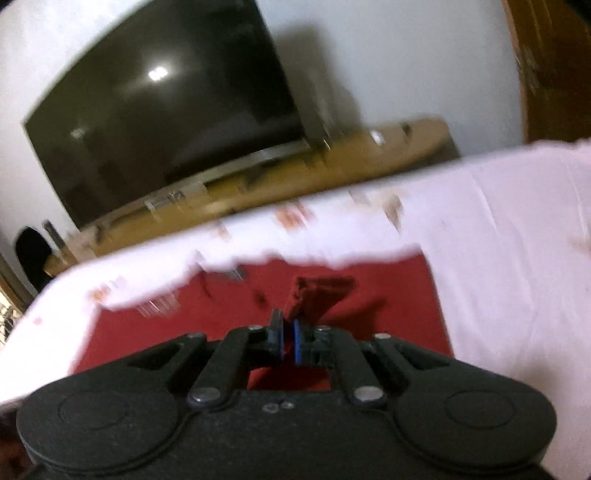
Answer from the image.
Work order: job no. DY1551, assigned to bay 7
**Which object, the bedsheet @ (499, 240) or the spot at (438, 61), has more distance to the camera? Tell me briefly.**
That would be the spot at (438, 61).

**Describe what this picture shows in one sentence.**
A black gripper pinches a piece of red fabric lying on a bed with a white patterned sheet, with a large dark screen and a wooden shelf behind it.

**Which one's nearer, the spot at (421, 289) or the spot at (191, 368)? Tell me briefly.**
The spot at (191, 368), by the look of it.

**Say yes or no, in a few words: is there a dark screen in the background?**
Yes, there is one.

**How far is the spot at (462, 319) from where the picture was taken? Tell me briefly.**
About 20.5 cm from the camera.

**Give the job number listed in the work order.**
DY1551

**Estimate the distance between the camera and the spread cloth @ (209, 311). Tell me briefly.**
About 31.6 cm from the camera.

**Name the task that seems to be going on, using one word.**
Folding

